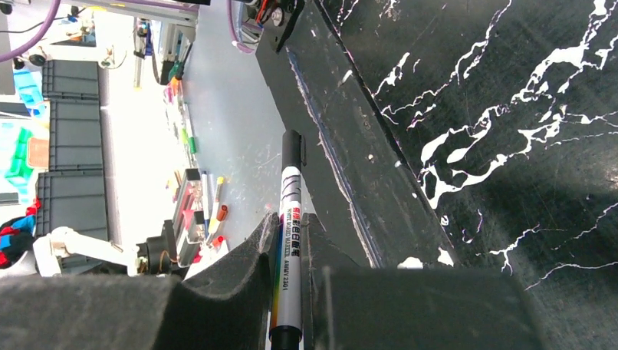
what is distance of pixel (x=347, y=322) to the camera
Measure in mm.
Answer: 30 mm.
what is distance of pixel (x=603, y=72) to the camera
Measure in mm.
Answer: 144 mm.
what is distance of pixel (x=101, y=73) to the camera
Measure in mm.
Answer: 2493 mm.
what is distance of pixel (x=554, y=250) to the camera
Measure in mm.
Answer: 162 mm.
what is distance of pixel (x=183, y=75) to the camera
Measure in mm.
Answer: 840 mm.
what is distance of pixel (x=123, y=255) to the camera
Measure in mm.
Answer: 864 mm.
